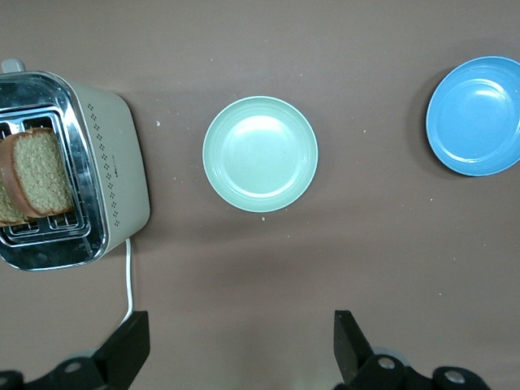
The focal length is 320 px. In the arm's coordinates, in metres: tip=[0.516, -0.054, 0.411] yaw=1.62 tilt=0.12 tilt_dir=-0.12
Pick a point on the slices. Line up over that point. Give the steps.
Slices: at (36, 175)
Going straight down, the gripper lands at: (261, 186)
Error right in the picture ≈ -0.261 m
Error up in the picture ≈ 0.051 m
Picture right, in the arm's axes = (cos(yaw), sin(yaw)) = (cos(1.62), sin(1.62)) = (-0.049, 0.999)
Picture up, in the arm's axes = (-sin(yaw), cos(yaw)) = (-0.999, -0.049)
Move = error right · picture right + error up · picture up = -0.261 · (-0.049, 0.999) + 0.051 · (-0.999, -0.049) = (-0.038, -0.263) m
Target = tip + move = (0.516, -0.054) + (-0.038, -0.263) = (0.478, -0.317) m
Distance to move = √((-0.038)² + (-0.263)²) = 0.266 m
Already lined up (within 0.02 m)? 0.266 ≥ 0.02, so no
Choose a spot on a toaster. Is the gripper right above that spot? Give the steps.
Toaster: at (113, 171)
Going straight down, the gripper lands at: (261, 186)
Error right in the picture ≈ -0.205 m
Error up in the picture ≈ 0.047 m
Picture right, in the arm's axes = (cos(yaw), sin(yaw)) = (cos(1.62), sin(1.62)) = (-0.049, 0.999)
Picture up, in the arm's axes = (-sin(yaw), cos(yaw)) = (-0.999, -0.049)
Move = error right · picture right + error up · picture up = -0.205 · (-0.049, 0.999) + 0.047 · (-0.999, -0.049) = (-0.037, -0.207) m
Target = tip + move = (0.516, -0.054) + (-0.037, -0.207) = (0.479, -0.261) m
Distance to move = √((-0.037)² + (-0.207)²) = 0.210 m
Lined up (within 0.02 m)? 0.210 ≥ 0.02, so no
